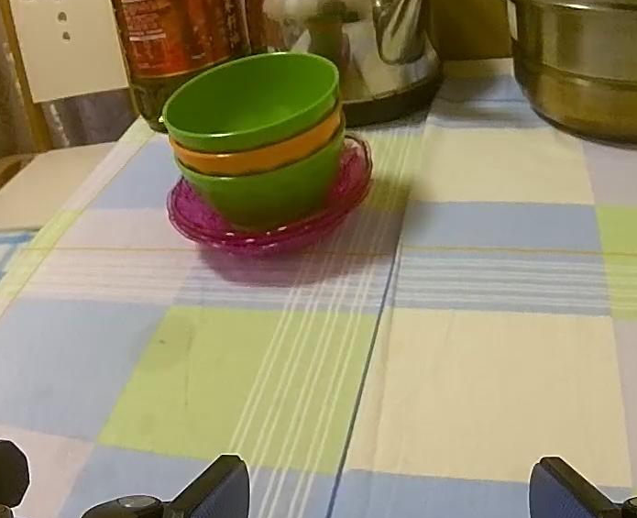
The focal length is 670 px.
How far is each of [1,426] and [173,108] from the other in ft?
0.970

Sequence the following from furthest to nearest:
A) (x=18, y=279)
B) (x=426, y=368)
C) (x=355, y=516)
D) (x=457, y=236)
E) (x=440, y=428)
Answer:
(x=18, y=279) > (x=457, y=236) > (x=426, y=368) > (x=440, y=428) > (x=355, y=516)

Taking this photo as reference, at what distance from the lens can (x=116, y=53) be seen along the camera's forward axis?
5.325 feet

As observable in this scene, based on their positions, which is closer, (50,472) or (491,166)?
(50,472)

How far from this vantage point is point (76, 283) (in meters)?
0.614

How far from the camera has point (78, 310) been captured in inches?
22.77

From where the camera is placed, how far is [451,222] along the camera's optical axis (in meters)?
0.584

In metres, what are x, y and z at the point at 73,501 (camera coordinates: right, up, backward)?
(-0.164, -0.155, -0.411)

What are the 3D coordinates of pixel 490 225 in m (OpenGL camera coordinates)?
(0.145, 0.029, -0.569)

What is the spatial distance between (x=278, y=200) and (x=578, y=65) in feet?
1.051

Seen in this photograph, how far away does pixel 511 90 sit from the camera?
30.61 inches

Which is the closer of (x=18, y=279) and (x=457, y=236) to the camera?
(x=457, y=236)

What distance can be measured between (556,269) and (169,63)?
0.514 meters

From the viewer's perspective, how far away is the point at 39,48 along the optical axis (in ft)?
5.452

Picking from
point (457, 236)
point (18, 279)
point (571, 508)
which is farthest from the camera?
point (18, 279)

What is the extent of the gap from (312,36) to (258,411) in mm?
448

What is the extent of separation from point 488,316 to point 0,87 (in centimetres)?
219.9

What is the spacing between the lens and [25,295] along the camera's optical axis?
24.24 inches

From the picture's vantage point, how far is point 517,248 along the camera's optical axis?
536mm

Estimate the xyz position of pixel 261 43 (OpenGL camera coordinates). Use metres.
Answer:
(-0.069, 0.251, -0.772)

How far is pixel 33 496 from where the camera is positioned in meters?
0.418

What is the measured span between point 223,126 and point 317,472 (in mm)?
338

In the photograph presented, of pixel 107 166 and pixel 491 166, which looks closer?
pixel 491 166
